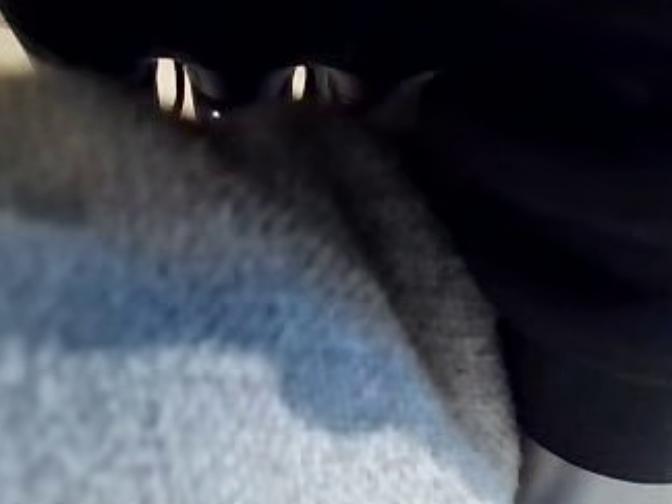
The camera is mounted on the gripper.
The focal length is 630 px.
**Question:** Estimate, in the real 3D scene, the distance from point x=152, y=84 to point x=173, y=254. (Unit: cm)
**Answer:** Approx. 3.7 cm.

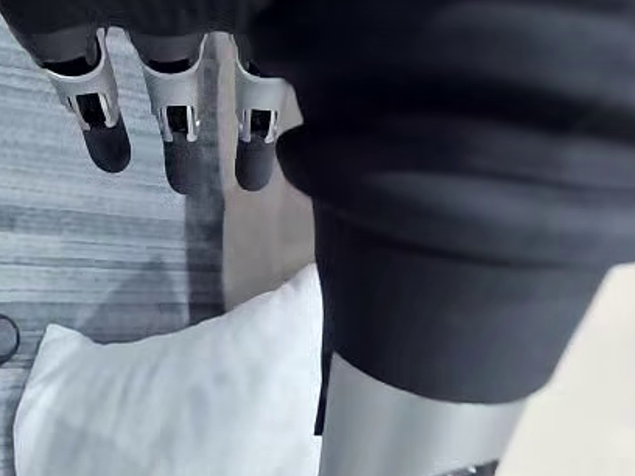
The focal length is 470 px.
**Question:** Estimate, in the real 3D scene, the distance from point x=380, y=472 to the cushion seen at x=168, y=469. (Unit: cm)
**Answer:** Approx. 31.2 cm.

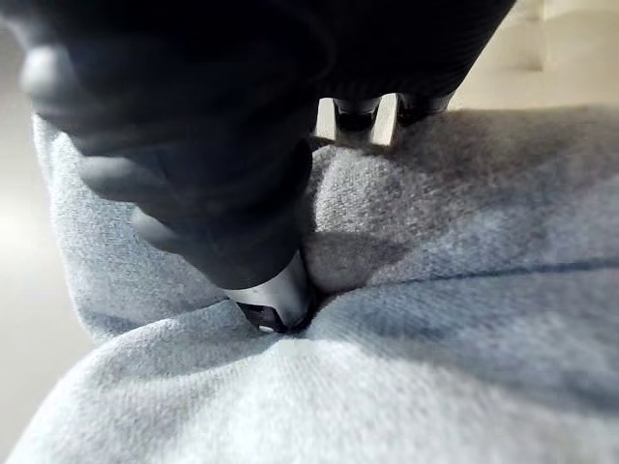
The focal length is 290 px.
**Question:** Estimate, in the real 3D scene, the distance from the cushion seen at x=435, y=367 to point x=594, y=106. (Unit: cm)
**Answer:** Approx. 9.4 cm.

